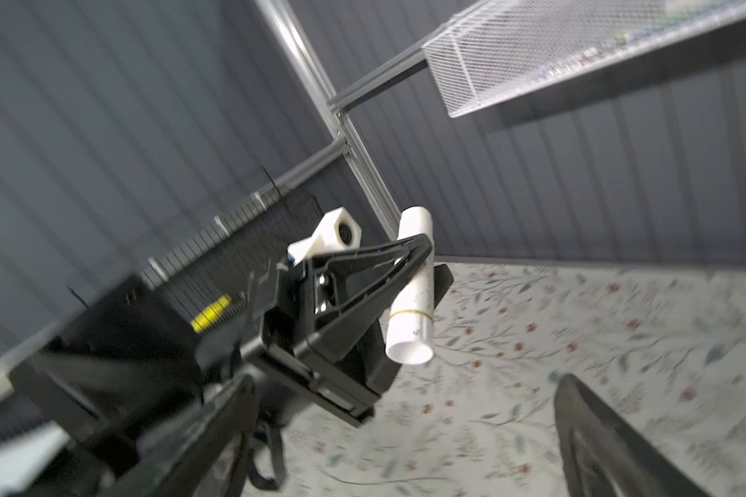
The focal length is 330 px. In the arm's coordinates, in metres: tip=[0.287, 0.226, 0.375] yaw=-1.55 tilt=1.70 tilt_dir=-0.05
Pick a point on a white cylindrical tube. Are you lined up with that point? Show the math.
White cylindrical tube: at (409, 344)
Where the gripper would land if lowered vertically: below the image
Offset right in the image ≈ -0.016 m
Offset up in the image ≈ 0.062 m
Image right, in the arm's axes = (cos(yaw), sin(yaw)) = (cos(-1.55), sin(-1.55)) = (0.021, -1.000)
Image up, in the arm's axes = (-sin(yaw), cos(yaw)) = (1.000, 0.021)
Move = offset right · image right + offset up · image up = -0.016 · (0.021, -1.000) + 0.062 · (1.000, 0.021) = (0.062, 0.017) m
Goal = tip + move = (0.287, 0.226) + (0.062, 0.017) = (0.349, 0.243) m
Length of the move = √(0.062² + 0.017²) = 0.064 m
Lined up (within 0.02 m)? 0.064 ≥ 0.02, so no
